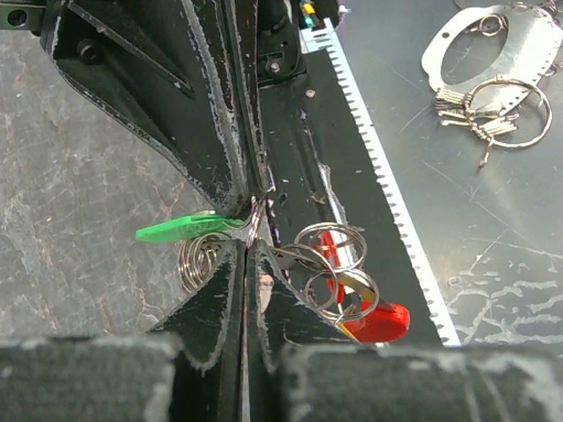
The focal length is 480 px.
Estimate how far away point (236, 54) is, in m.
0.133
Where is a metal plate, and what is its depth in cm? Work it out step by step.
Pixel: (524, 60)
Endpoints: (423, 55), (562, 38)
Apparent span = sqrt((562 - 423)**2 + (55 - 38)**2) = 140 px
True span ~ 14.6 cm
Depth = focal length * true span / apparent span = 480 * 14.6 / 140 = 50.1 cm
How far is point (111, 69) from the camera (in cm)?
15.8
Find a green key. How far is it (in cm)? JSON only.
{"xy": [207, 219], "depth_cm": 14.8}
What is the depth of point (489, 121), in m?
0.483
